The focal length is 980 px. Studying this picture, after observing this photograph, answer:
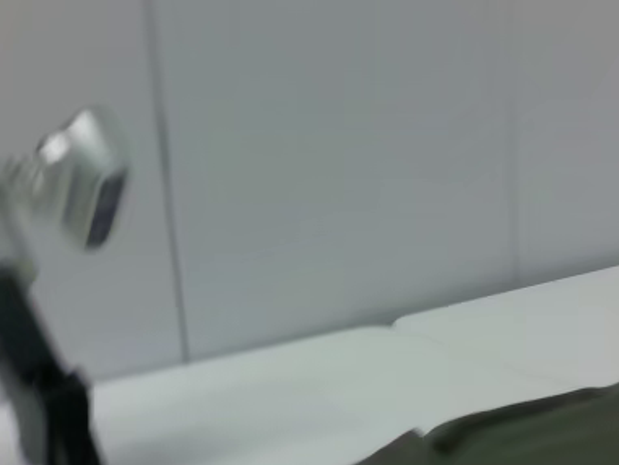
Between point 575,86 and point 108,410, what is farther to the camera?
point 575,86

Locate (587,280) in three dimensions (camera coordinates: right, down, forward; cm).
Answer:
(30.3, 5.3, 110.1)

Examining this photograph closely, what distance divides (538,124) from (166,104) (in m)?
0.422

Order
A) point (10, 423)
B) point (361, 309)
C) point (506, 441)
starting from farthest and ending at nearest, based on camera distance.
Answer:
1. point (361, 309)
2. point (10, 423)
3. point (506, 441)

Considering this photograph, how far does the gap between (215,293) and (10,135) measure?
24.0cm

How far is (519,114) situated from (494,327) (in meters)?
0.248

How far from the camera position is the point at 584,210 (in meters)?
1.132

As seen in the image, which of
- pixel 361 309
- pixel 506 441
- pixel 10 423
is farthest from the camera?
pixel 361 309

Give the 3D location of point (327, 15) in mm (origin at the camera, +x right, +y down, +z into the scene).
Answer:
(16, -203, 940)

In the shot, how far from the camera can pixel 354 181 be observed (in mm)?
985

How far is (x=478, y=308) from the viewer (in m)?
1.029

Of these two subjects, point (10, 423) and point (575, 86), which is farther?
point (575, 86)

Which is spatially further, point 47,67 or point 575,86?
point 575,86

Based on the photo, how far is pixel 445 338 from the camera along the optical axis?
927 mm

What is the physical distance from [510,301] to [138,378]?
40.3cm

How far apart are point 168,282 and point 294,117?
0.647 ft

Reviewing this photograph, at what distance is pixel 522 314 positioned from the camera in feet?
3.242

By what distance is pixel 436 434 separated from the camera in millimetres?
653

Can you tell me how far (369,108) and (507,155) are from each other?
0.181 metres

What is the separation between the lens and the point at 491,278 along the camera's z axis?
1087mm

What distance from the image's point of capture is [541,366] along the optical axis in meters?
0.816

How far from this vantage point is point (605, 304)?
992 millimetres

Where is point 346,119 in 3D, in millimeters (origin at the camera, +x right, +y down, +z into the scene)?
(36, -110, 969)
